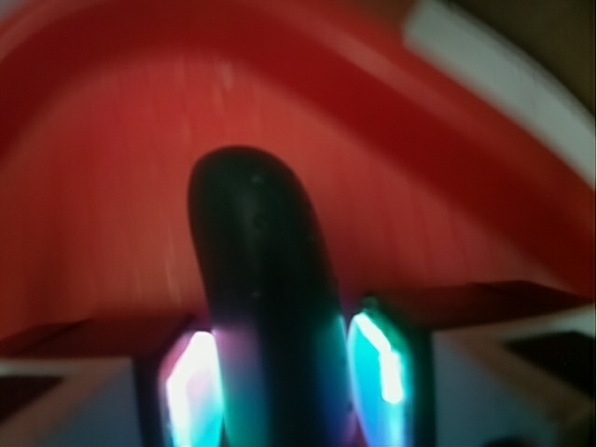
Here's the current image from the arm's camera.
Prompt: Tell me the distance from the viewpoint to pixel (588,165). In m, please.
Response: 0.083m

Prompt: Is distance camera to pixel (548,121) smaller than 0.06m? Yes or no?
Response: no

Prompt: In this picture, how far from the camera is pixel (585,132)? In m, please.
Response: 0.084m

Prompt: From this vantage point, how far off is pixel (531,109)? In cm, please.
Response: 8.3cm

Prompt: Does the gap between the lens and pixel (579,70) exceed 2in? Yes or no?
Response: yes

